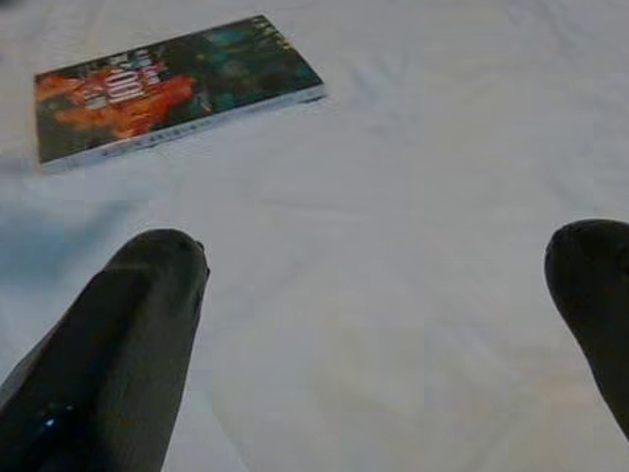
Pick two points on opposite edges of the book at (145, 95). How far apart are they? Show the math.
Physical size ≈ 19.9 cm
Opposite edges: (37, 125), (299, 55)
Size in the image = sqrt((299 - 37)^2 + (125 - 55)^2) = 271 px
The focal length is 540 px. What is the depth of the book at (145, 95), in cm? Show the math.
Depth = focal length * physical size / size in the image = 540 * 19.9 / 271 = 39.7 cm
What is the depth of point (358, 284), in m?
0.266
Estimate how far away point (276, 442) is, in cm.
22.0
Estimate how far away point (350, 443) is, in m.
0.218
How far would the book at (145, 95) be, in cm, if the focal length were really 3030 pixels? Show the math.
Depth = focal length * physical size / size in the image = 3030 * 19.9 / 271 = 222.5 cm
